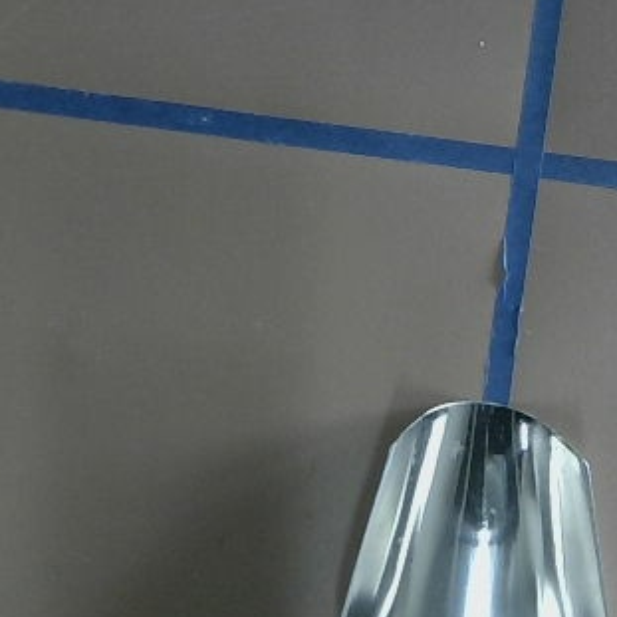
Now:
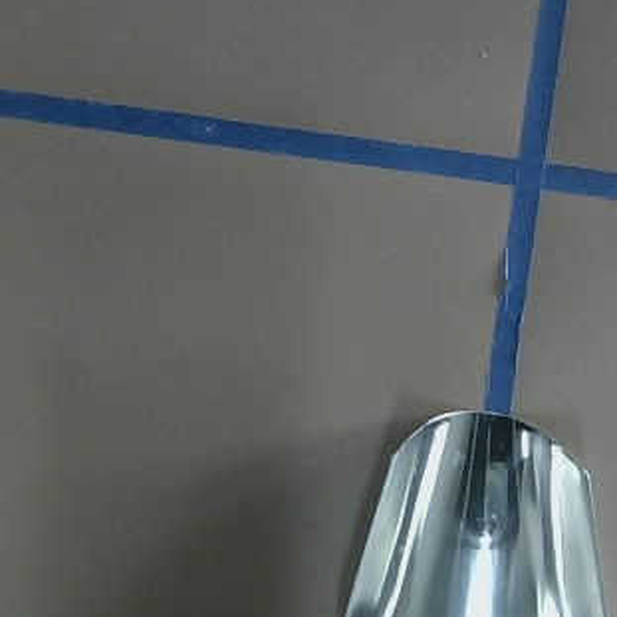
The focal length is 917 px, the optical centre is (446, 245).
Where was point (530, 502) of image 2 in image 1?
[529, 494]
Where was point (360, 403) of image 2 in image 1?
[358, 394]
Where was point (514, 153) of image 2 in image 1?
[513, 142]
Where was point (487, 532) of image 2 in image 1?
[486, 523]
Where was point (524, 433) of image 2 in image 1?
[523, 424]
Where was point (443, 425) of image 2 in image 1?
[441, 416]
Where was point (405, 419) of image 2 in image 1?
[404, 410]
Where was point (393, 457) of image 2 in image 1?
[392, 448]
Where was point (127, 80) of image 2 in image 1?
[123, 70]
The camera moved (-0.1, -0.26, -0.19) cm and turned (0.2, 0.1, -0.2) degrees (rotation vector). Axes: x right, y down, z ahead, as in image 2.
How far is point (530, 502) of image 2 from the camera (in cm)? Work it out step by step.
Same point in image 1: (529, 494)
Lens distortion: small
Without the rotation = (529, 494) rotated by (-0.2, -0.1, 0.2) degrees = (527, 498)
Disparity in y = 498 - 502 = -4 px, too small to triangulate
Depth by eye ~ 32.6 cm
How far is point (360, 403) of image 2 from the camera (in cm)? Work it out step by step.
Same point in image 1: (358, 394)
Lens distortion: small
Without the rotation = (358, 394) rotated by (-0.2, -0.1, 0.2) degrees = (356, 397)
Disparity in y = 397 - 403 = -6 px, too small to triangulate
Depth by eye ~ 33.8 cm
